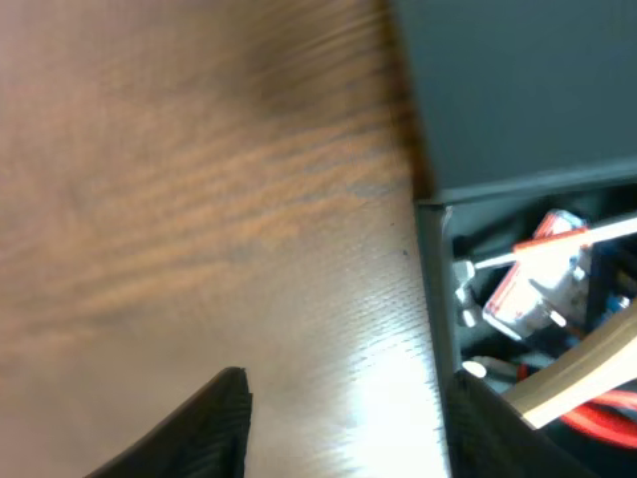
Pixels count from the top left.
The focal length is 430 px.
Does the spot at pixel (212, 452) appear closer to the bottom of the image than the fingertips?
Yes.
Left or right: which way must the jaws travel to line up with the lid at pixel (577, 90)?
From what I can see, right.
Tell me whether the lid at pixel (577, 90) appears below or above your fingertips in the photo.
In the photo, the lid at pixel (577, 90) is above the fingertips.
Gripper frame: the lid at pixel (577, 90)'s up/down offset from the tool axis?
About 2.1 in up.
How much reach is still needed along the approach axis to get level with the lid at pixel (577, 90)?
The lid at pixel (577, 90): 3.6 in.
